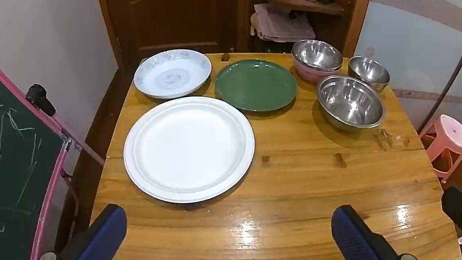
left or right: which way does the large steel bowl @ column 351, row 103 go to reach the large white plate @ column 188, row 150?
Left

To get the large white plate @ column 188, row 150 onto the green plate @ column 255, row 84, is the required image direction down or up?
Up

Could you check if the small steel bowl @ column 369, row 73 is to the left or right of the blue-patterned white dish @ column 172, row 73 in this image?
Right

